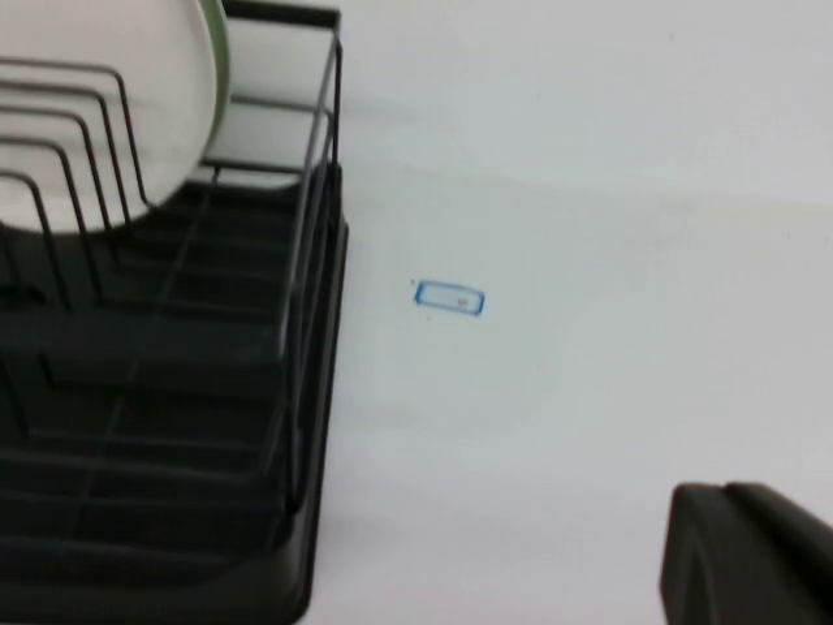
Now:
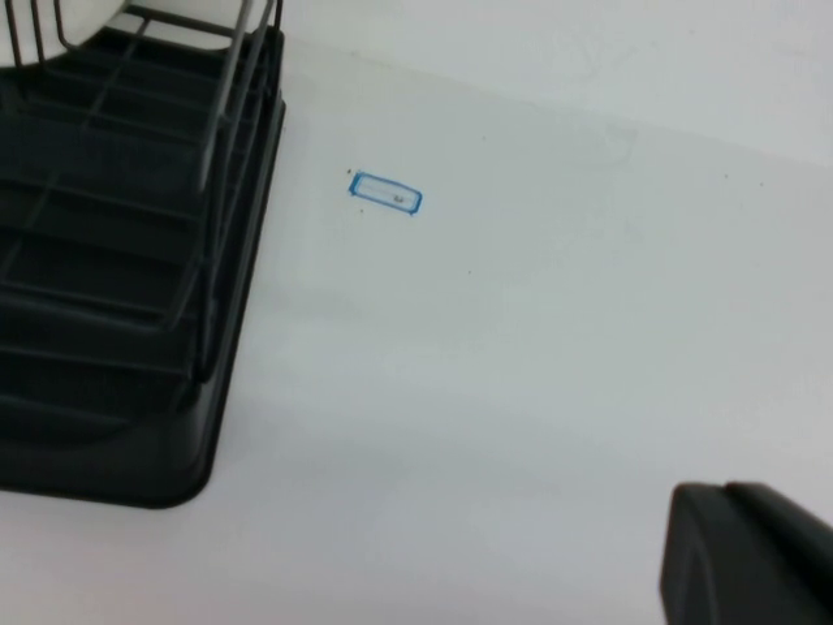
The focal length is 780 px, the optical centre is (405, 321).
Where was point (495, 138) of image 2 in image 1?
[549, 228]
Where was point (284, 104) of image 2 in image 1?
[347, 226]
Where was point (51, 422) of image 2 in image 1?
[165, 565]
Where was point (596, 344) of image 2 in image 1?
[672, 425]
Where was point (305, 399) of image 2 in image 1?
[391, 512]
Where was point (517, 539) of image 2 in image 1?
out of view
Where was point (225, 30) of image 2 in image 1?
[290, 169]
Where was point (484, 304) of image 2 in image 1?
[555, 396]
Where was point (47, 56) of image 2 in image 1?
[132, 216]
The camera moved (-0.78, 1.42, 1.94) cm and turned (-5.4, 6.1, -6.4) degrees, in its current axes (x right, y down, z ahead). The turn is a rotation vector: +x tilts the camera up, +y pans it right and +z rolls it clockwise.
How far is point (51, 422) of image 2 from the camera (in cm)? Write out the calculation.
Same point in image 1: (165, 565)
Lens distortion: small
Corrected for the turn = (165, 565) rotated by (5.4, -6.1, 6.4) degrees = (55, 462)
Parallax in y = 462 - 422 = 40 px
Pixels from centre = 462 - 321 = 141 px
Depth = (focal length · move down - pixels from centre · move ahead) / parallax = (780 · 1.42 - 141 · 1.94) / 40 = (1107.6 - 273.54) / 40 = 834.06 / 40 = 20.9 cm
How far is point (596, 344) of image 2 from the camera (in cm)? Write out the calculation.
Same point in image 1: (672, 425)
Lens distortion: small
Corrected for the turn = (672, 425) rotated by (5.4, -6.1, 6.4) degrees = (572, 372)
Parallax in y = 372 - 344 = 28 px
Pixels from centre = 372 - 321 = 51 px
Depth = (focal length · move down - pixels from centre · move ahead) / parallax = (780 · 1.42 - 51 · 1.94) / 28 = (1107.6 - 98.94) / 28 = 1008.66 / 28 = 36.0 cm
